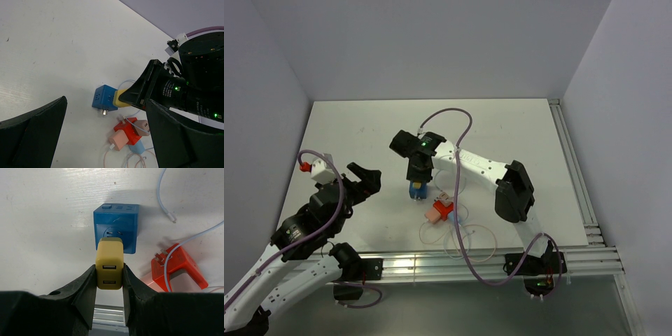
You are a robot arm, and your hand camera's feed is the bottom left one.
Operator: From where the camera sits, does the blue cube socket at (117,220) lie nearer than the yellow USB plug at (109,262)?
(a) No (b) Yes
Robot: (a)
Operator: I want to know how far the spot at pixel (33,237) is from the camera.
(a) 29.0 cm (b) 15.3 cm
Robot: (a)
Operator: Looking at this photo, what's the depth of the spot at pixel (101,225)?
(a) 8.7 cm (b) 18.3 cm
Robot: (b)
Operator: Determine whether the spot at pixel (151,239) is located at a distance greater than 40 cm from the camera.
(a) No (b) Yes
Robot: (a)
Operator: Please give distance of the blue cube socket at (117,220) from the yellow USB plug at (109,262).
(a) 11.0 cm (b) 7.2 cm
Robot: (b)
